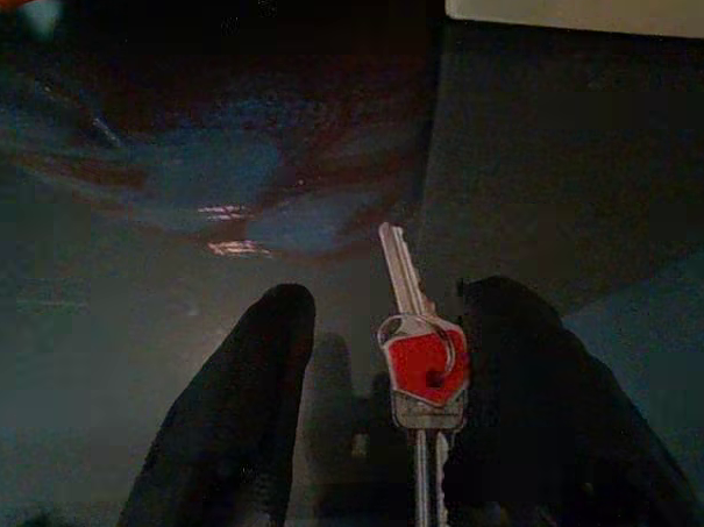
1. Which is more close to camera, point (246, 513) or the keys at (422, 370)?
It's point (246, 513).
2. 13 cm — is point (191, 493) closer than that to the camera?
Yep.
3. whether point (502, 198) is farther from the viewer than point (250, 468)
Yep.
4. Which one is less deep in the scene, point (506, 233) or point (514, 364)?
Point (514, 364) is nearer the lens.
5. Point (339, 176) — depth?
Estimated at 16.7 cm.
